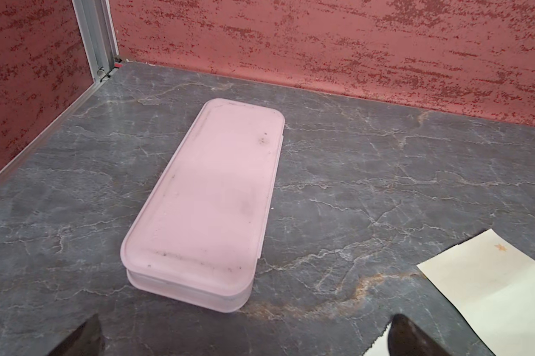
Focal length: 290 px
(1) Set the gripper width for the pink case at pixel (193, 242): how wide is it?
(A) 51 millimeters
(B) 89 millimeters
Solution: B
